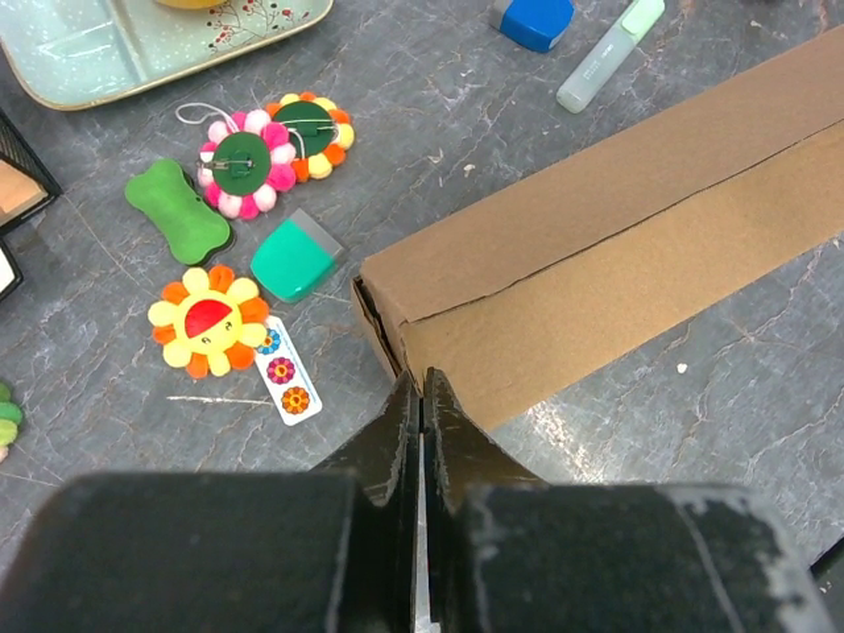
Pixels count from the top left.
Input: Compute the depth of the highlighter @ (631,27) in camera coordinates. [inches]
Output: 15.0 in
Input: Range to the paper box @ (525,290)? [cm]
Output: 16.6 cm
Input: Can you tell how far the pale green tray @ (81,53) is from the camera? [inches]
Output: 13.9 in
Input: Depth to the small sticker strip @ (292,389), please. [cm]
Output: 33.2 cm
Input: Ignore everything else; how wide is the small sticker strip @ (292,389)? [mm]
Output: 26 mm
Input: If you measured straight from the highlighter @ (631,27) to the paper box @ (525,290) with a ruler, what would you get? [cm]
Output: 32.1 cm
